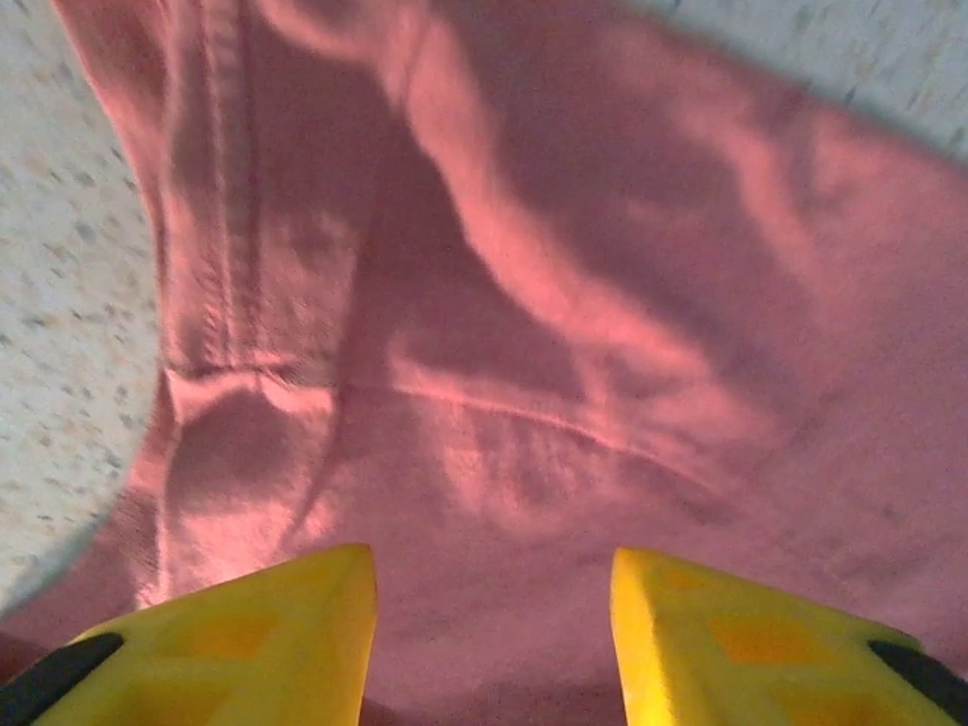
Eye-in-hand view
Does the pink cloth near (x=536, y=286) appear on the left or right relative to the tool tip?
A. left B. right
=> B
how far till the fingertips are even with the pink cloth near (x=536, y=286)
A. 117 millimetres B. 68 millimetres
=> B
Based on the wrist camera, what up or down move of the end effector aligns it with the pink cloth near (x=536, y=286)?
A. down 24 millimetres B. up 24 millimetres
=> B
